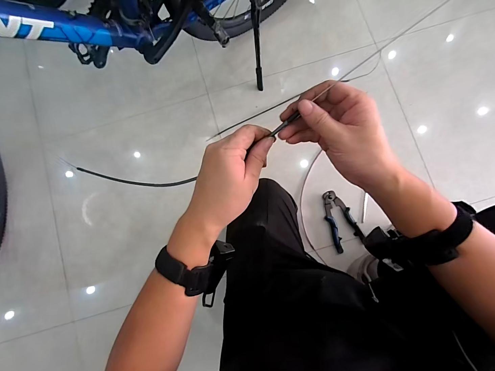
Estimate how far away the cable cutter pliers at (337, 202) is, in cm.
77.8
